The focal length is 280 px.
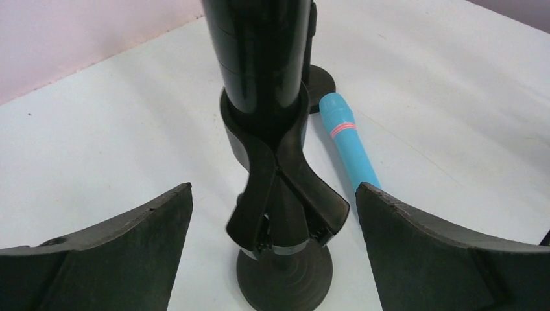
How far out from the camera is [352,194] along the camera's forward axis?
0.37 metres

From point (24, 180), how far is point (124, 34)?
33.5cm

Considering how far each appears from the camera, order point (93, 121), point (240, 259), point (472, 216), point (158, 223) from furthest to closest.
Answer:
point (93, 121) > point (472, 216) > point (240, 259) > point (158, 223)

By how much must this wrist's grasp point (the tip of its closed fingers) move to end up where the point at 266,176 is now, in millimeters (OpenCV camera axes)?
(-3, -10, -24)

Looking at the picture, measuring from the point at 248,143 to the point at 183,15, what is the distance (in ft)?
2.00

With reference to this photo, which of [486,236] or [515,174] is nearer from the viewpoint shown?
[486,236]

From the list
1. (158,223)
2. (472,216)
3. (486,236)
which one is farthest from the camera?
(472,216)

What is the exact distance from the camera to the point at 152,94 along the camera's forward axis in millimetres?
492

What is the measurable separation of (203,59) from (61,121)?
0.27 meters

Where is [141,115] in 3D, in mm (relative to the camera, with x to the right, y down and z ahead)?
(-226, -67, 464)

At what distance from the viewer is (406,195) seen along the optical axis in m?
0.37

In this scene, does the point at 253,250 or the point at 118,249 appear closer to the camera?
the point at 118,249

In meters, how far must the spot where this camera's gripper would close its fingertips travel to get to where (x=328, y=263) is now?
0.20

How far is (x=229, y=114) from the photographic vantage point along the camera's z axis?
0.14 meters

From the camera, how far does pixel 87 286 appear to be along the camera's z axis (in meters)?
0.07

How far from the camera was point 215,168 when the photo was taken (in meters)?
0.40

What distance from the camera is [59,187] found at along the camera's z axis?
392 mm

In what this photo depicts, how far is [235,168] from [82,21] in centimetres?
41.5

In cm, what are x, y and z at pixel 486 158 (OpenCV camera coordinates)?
(29.8, 0.3, 39.3)

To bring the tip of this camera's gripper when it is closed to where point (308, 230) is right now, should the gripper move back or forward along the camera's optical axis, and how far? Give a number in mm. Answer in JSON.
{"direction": "back", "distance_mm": 23}

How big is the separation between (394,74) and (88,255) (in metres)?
0.53

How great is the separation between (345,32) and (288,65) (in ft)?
1.74

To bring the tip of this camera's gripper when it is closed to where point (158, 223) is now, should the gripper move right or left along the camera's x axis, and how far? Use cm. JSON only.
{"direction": "left", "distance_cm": 4.3}

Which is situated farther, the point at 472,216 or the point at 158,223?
the point at 472,216

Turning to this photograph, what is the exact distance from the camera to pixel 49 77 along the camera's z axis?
53.1 cm

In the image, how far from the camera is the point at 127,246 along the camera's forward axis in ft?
0.28

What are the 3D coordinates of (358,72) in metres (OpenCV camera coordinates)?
(0.148, -0.150, 0.502)
